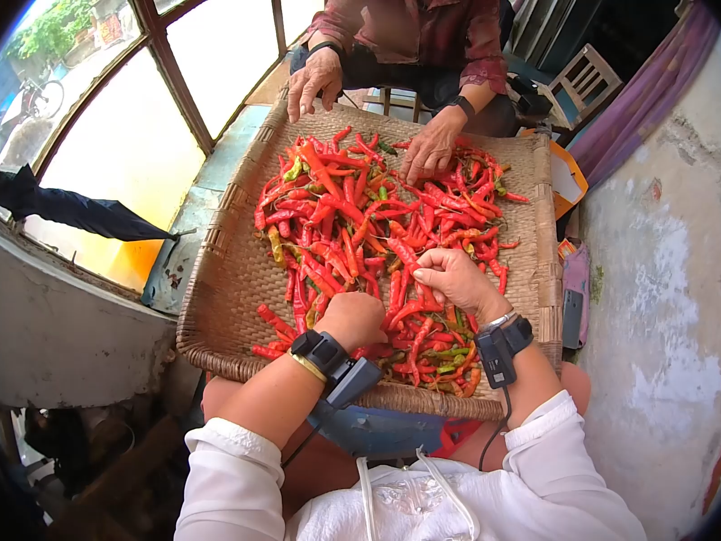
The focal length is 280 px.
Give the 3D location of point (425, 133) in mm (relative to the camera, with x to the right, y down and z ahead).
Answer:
(118, -250, 456)

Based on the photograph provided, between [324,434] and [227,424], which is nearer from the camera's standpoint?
[227,424]

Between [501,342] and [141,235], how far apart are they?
89.0cm

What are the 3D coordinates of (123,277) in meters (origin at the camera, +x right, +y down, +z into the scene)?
(-0.730, 0.028, 0.622)

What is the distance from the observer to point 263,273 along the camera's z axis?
1.460ft

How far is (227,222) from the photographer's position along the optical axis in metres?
0.391

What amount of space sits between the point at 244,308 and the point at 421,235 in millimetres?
320

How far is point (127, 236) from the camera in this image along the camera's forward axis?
21.83 inches

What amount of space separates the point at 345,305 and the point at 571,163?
2.787 feet

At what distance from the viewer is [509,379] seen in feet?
0.855

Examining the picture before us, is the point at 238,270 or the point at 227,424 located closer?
the point at 227,424

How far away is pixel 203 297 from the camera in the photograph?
1.132 feet

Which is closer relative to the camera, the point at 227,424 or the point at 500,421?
the point at 227,424

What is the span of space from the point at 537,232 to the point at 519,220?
54 millimetres

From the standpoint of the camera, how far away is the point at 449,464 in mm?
350

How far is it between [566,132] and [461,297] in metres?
0.890

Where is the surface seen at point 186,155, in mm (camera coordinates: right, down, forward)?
(-659, -425, 827)

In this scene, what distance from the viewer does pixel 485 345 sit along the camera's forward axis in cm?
26.4

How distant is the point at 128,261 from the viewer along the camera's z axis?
63.0cm

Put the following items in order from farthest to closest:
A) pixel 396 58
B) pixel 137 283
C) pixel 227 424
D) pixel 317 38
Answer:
1. pixel 137 283
2. pixel 396 58
3. pixel 317 38
4. pixel 227 424

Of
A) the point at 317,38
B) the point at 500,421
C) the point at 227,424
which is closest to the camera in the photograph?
the point at 227,424

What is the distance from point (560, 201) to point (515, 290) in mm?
405

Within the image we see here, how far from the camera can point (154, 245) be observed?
734 millimetres
